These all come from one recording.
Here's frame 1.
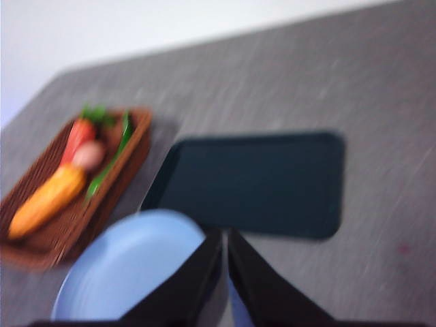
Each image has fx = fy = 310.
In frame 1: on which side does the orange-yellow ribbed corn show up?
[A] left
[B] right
A
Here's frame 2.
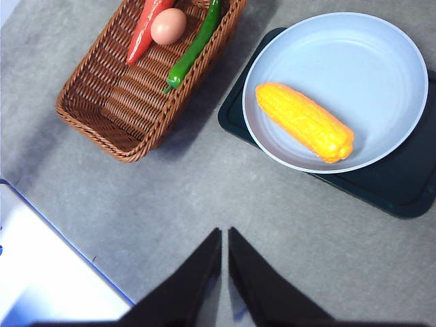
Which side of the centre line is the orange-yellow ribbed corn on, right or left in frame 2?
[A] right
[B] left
A
